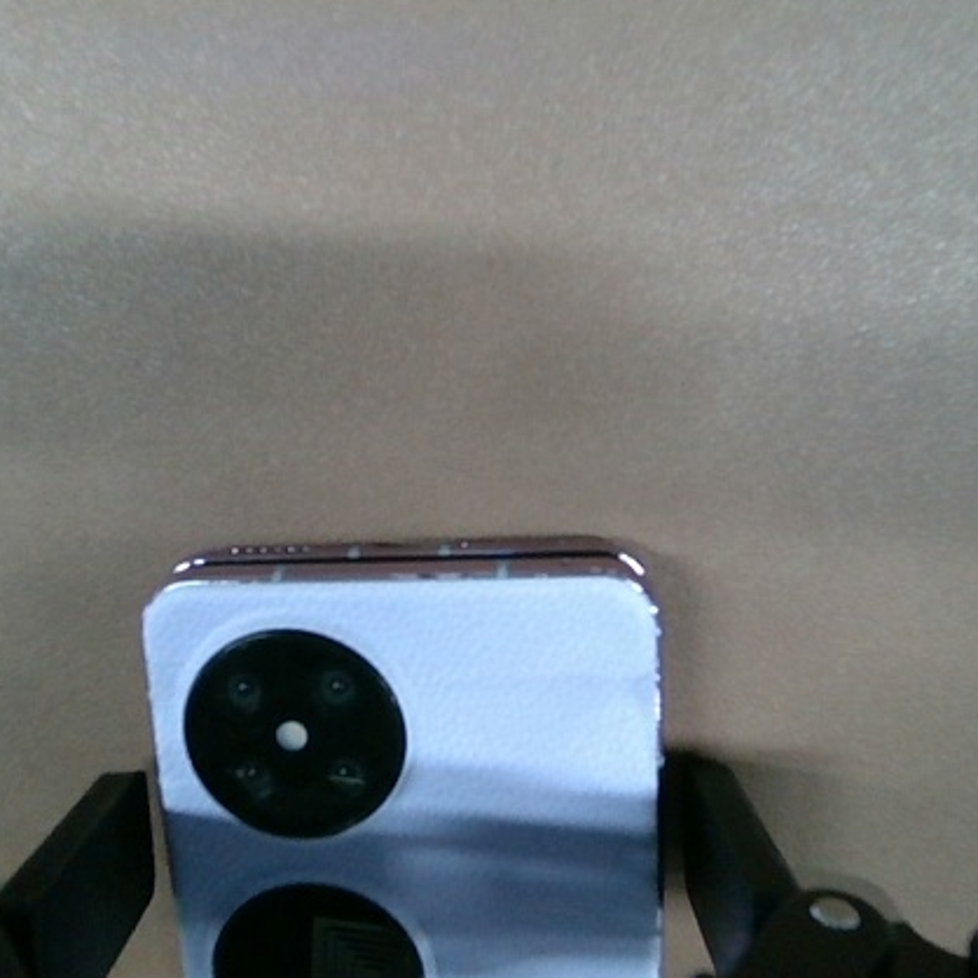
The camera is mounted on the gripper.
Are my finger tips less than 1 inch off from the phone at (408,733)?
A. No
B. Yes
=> A
